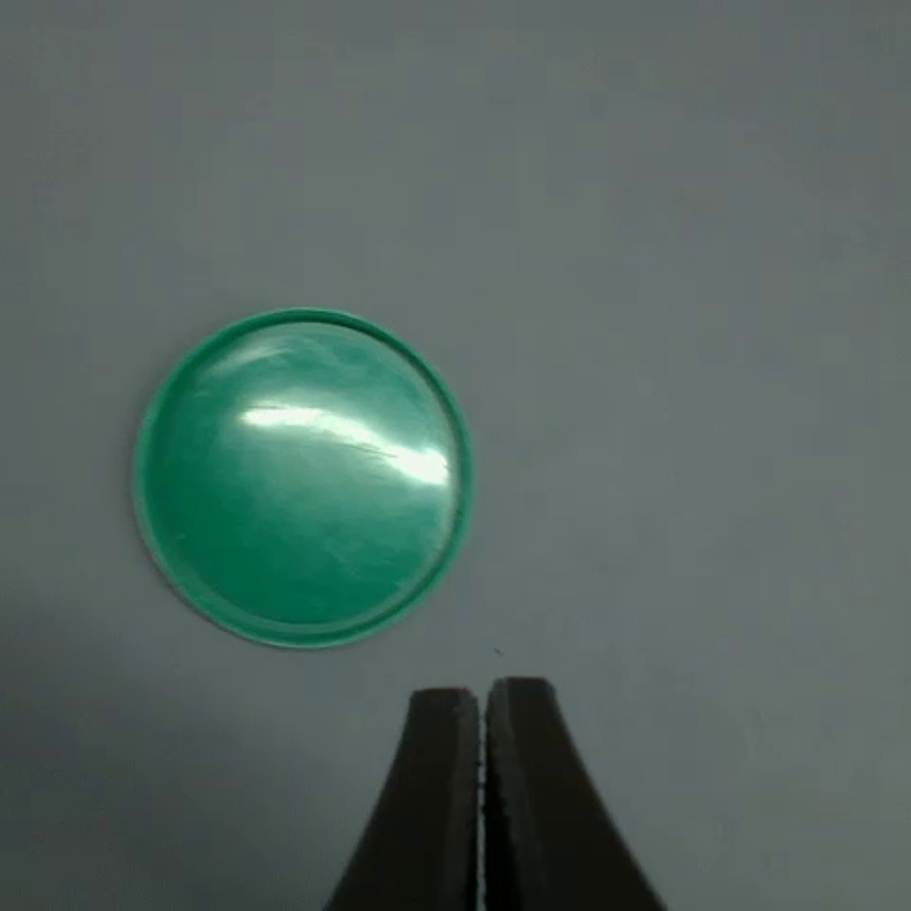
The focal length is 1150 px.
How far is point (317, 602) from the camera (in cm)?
29.9
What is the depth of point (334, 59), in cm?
30.9
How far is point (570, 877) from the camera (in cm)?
13.1
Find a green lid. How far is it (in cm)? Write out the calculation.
Position in the image: (302, 477)
Opposite edges: (183, 596), (420, 359)
Span in the image = √((420 - 183)² + (596 - 359)²) = 335 px
Actual span ≈ 8.7 cm
Distance from the camera = focal length · actual span / span in the image = 1150 · 8.7 / 335 = 29.9 cm
